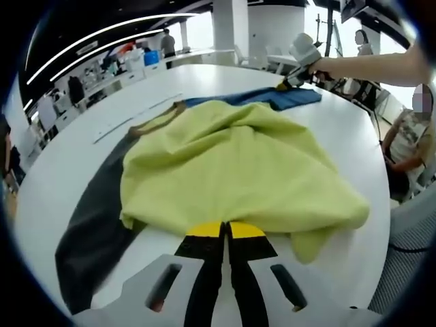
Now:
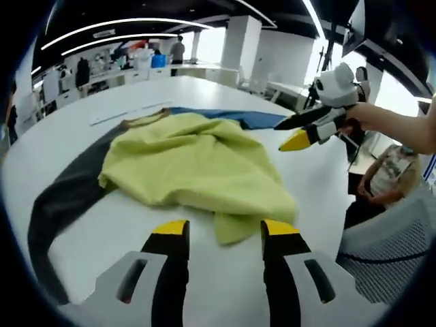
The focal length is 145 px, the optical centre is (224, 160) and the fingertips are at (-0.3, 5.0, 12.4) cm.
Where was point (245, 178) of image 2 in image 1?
[307, 175]
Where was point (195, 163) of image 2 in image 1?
[240, 168]
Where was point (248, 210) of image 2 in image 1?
[325, 221]
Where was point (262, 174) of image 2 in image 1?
[322, 166]
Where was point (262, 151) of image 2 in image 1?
[309, 135]
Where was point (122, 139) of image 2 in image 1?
[136, 153]
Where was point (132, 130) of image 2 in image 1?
[145, 137]
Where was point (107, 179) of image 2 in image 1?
[132, 218]
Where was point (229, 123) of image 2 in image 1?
[261, 107]
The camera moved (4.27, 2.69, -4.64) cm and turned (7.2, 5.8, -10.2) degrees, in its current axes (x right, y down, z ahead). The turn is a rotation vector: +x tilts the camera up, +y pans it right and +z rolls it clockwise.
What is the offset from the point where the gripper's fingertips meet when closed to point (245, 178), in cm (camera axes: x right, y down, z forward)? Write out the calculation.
In image 1: (307, 175)
Lens distortion: too large to triangulate
Estimated depth ~ 19.7 cm
Right of the camera = (x - centre x) * depth / focal length = (245 - 224) * 19.7 / 145 = 2.9 cm
Down from the camera = (y - centre y) * depth / focal length = (178 - 160) * 19.7 / 145 = 2.4 cm
From the fingertips = (right, down, depth) - fingertips = (2.9, 2.4, 19.7) - (-0.3, 5.0, 12.4) = (3.2, -2.6, 7.3) cm
Between the fingers? no
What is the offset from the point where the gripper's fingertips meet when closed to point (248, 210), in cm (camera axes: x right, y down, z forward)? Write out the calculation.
In image 1: (325, 221)
Lens distortion: too large to triangulate
Estimated depth ~ 13.9 cm
Right of the camera ~ 2.4 cm
Down from the camera ~ 5.0 cm
From the fingertips = (right, down, depth) - fingertips = (2.4, 5.0, 13.9) - (-0.3, 5.0, 12.4) = (2.7, 0.0, 1.5) cm
Between the fingers? maybe
